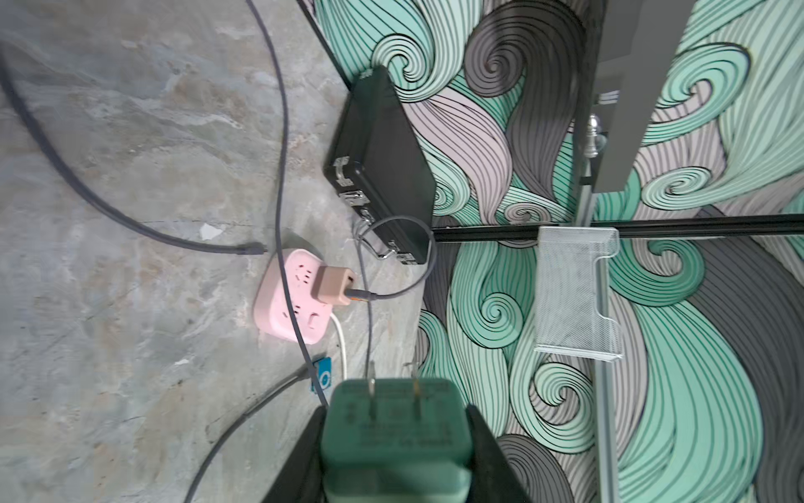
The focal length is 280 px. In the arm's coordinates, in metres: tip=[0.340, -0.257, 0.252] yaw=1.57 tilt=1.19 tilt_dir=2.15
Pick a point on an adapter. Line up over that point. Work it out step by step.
Adapter: at (396, 435)
Spot straight below the gripper: (91, 343)
Error right in the picture ≈ -0.021 m (measured parallel to the ground, though from here the point appears right of the landing spot)
Error up in the picture ≈ 0.007 m (measured parallel to the ground, though from here the point appears below the landing spot)
Picture right, in the arm's axes = (cos(yaw), sin(yaw)) = (cos(1.57), sin(1.57)) = (0.001, 1.000)
Picture up, in the arm's axes = (-sin(yaw), cos(yaw)) = (-1.000, 0.001)
Move = error right × picture right + error up × picture up = -0.021 × (0.001, 1.000) + 0.007 × (-1.000, 0.001) = (-0.007, -0.021) m
New position = tip + move = (0.340, -0.257) + (-0.007, -0.021) = (0.333, -0.278) m
Length of the move = √((-0.007)² + (-0.021)²) = 0.022 m
Lined up already (within 0.02 m)? 0.022 ≥ 0.02, so no
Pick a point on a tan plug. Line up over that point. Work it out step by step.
Tan plug: at (333, 285)
Spot straight below the gripper: (91, 343)
Error right in the picture ≈ 0.185 m
Error up in the picture ≈ 0.034 m
Picture right, in the arm's axes = (cos(yaw), sin(yaw)) = (cos(1.57), sin(1.57)) = (0.001, 1.000)
Picture up, in the arm's axes = (-sin(yaw), cos(yaw)) = (-1.000, 0.001)
Move = error right × picture right + error up × picture up = 0.185 × (0.001, 1.000) + 0.034 × (-1.000, 0.001) = (-0.034, 0.185) m
New position = tip + move = (0.340, -0.257) + (-0.034, 0.185) = (0.306, -0.072) m
Length of the move = √((-0.034)² + 0.185²) = 0.188 m
Lined up already (within 0.02 m)? 0.188 ≥ 0.02, so no
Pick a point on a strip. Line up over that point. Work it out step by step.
Strip: at (273, 308)
Spot straight below the gripper: (91, 343)
Error right in the picture ≈ 0.129 m
Error up in the picture ≈ 0.013 m
Picture right, in the arm's axes = (cos(yaw), sin(yaw)) = (cos(1.57), sin(1.57)) = (0.001, 1.000)
Picture up, in the arm's axes = (-sin(yaw), cos(yaw)) = (-1.000, 0.001)
Move = error right × picture right + error up × picture up = 0.129 × (0.001, 1.000) + 0.013 × (-1.000, 0.001) = (-0.013, 0.129) m
New position = tip + move = (0.340, -0.257) + (-0.013, 0.129) = (0.327, -0.128) m
Length of the move = √((-0.013)² + 0.129²) = 0.130 m
Lined up already (within 0.02 m)? 0.130 ≥ 0.02, so no
